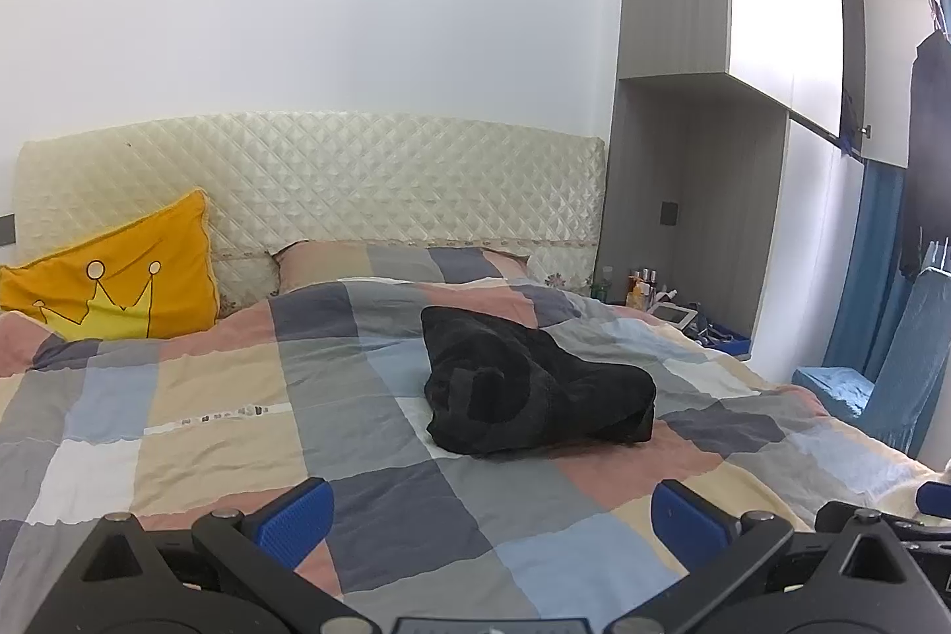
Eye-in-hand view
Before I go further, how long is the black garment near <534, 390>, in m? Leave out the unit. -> 0.348
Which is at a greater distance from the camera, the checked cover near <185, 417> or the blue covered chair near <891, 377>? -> blue covered chair
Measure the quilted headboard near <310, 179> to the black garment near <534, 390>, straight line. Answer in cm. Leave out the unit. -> 94.2
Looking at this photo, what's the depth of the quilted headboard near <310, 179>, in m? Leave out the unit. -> 1.212
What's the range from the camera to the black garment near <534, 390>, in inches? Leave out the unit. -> 27.3
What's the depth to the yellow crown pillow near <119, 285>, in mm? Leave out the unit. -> 927
